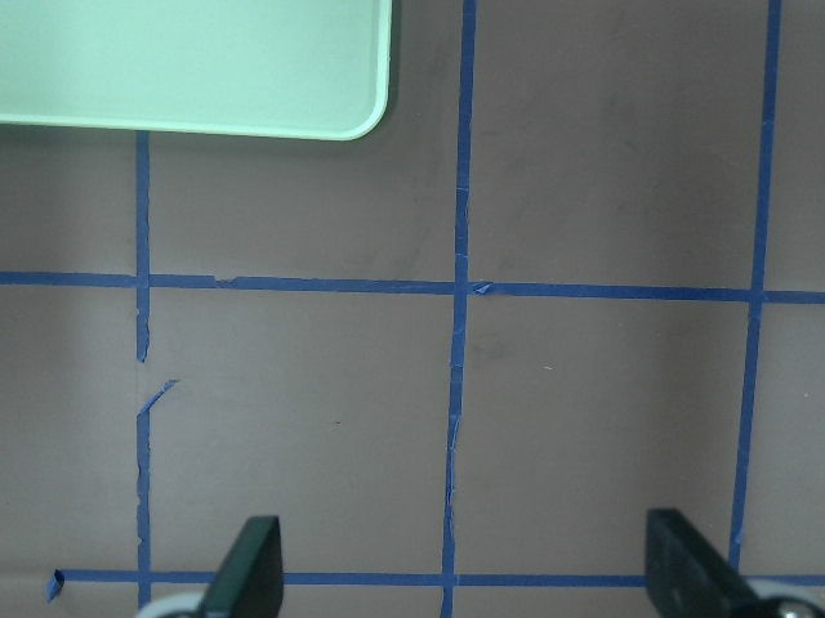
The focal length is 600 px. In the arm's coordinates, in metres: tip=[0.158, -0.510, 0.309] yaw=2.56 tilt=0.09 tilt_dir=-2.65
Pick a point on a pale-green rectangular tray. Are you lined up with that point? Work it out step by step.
Pale-green rectangular tray: pixel (239, 67)
Going straight down, the gripper lands at: (417, 376)
Error right in the picture ≈ -0.127 m
Error up in the picture ≈ 0.235 m
Picture right, in the arm's axes = (cos(yaw), sin(yaw)) = (cos(2.56), sin(2.56)) = (-0.836, 0.549)
Picture up, in the arm's axes = (-sin(yaw), cos(yaw)) = (-0.549, -0.836)
Move = error right × picture right + error up × picture up = -0.127 × (-0.836, 0.549) + 0.235 × (-0.549, -0.836) = (-0.023, -0.266) m
Goal = tip + move = (0.158, -0.510) + (-0.023, -0.266) = (0.135, -0.776) m
Length of the move = √((-0.023)² + (-0.266)²) = 0.267 m
Lined up (within 0.02 m)? 0.267 ≥ 0.02, so no
